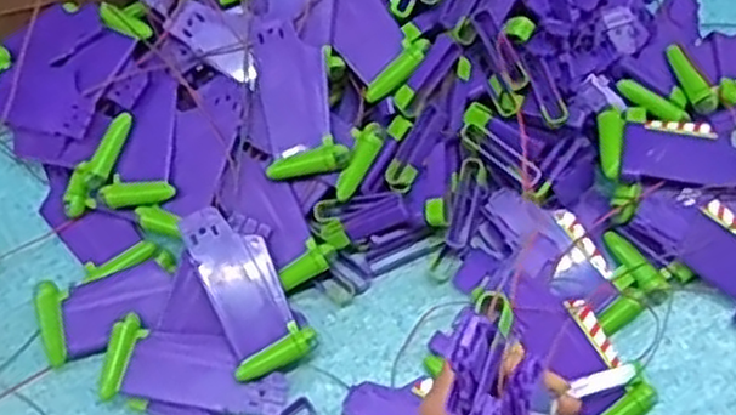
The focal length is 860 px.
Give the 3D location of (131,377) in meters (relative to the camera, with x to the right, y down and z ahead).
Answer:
(-0.116, 0.084, 0.427)

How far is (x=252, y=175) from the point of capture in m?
0.454

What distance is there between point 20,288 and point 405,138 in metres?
0.221

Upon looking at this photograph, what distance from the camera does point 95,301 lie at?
442 millimetres

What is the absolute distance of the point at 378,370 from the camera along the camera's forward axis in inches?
17.27

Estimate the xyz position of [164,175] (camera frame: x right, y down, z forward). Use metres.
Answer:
(-0.108, -0.017, 0.460)

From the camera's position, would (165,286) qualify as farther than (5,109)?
No

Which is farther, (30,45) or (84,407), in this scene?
(30,45)

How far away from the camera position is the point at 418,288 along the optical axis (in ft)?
1.491

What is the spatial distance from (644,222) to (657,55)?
103 mm

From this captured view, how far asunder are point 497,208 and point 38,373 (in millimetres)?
253

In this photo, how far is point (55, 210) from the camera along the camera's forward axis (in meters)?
0.479

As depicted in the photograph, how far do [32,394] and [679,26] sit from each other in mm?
405

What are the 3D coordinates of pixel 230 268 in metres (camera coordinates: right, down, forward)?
(-0.070, 0.031, 0.436)

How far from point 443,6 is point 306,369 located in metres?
0.204

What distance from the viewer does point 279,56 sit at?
1.497ft

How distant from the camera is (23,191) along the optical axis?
0.485 metres

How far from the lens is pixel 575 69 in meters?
0.462

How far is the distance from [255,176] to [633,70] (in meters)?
0.213

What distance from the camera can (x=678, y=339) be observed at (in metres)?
0.437
